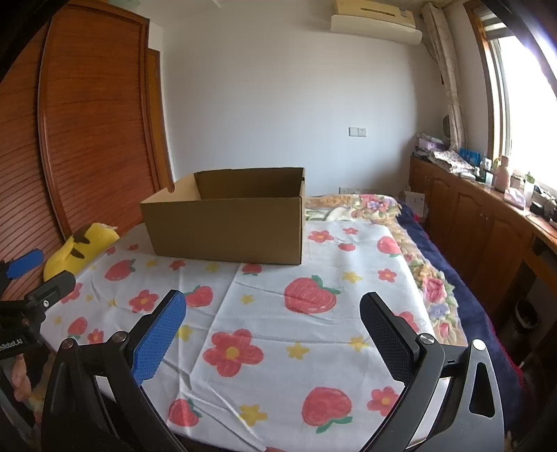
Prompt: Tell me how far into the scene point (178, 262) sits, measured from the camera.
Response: around 38.7 centimetres

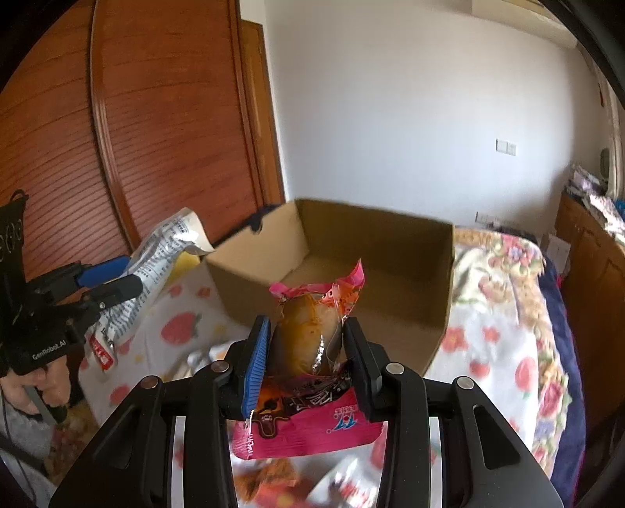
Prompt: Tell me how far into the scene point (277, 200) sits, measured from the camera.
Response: around 222.6 centimetres

